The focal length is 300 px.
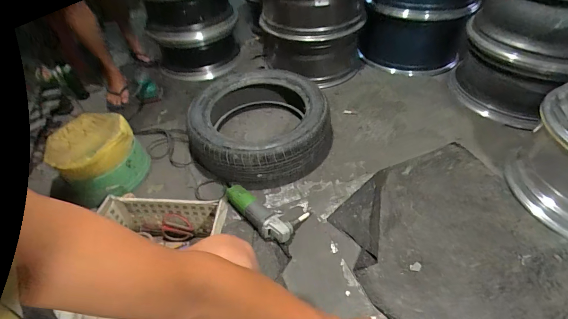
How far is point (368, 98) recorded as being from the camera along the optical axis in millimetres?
1329

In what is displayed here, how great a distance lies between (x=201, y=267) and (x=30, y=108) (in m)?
1.181

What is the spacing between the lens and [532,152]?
911 mm

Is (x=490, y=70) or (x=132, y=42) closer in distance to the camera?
(x=490, y=70)

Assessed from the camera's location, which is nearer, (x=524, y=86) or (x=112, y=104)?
(x=524, y=86)

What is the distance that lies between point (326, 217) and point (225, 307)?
599mm

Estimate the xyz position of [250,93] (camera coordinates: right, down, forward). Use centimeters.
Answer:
(-14.0, -28.0, 128.1)

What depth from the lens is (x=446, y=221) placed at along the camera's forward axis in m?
0.875

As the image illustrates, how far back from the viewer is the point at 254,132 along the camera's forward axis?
3.995ft

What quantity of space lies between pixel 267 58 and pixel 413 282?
125.7 cm

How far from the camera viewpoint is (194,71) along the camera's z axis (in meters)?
1.593

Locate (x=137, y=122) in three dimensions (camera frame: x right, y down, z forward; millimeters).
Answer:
(-634, -158, 1314)

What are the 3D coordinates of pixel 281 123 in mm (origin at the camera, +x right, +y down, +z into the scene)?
(-11, -151, 1287)

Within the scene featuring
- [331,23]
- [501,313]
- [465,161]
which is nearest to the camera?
[501,313]

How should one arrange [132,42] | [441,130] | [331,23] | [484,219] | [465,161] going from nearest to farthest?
[484,219], [465,161], [441,130], [331,23], [132,42]

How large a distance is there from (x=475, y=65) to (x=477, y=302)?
0.926 meters

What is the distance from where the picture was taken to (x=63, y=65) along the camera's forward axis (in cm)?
129.9

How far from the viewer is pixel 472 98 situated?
4.194ft

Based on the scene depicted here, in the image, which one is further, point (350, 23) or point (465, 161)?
point (350, 23)

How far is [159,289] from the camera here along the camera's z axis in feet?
0.873

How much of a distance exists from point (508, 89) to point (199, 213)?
1244 mm

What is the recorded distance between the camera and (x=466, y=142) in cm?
112.8

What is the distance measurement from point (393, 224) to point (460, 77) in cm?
81.6
